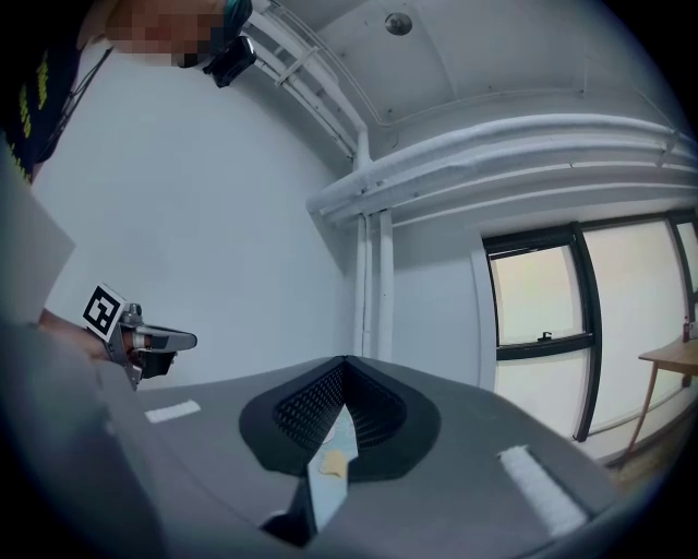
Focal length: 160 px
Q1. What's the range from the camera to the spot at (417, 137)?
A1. 121.6 cm

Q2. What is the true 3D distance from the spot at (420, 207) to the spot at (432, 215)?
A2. 12.3 cm

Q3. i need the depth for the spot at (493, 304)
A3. 81.0 cm

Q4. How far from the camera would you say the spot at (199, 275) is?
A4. 61.8 cm

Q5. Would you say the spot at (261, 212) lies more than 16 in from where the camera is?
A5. yes

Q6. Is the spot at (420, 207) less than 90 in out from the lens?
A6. yes

